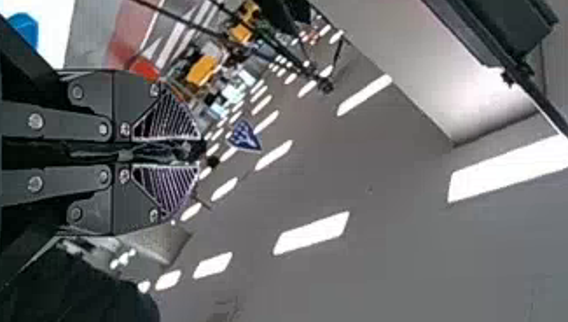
depth of point 551,72 = 2.50 metres.
estimated depth of point 271,179 = 6.05 metres.
depth at point 366,244 = 3.04 metres.
point 308,158 vs point 409,233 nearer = Point 409,233.
depth reading for point 404,125 = 3.80 metres.
point 486,74 z-depth = 2.34 metres.
dist point 308,158 to point 551,72 = 3.34 metres.
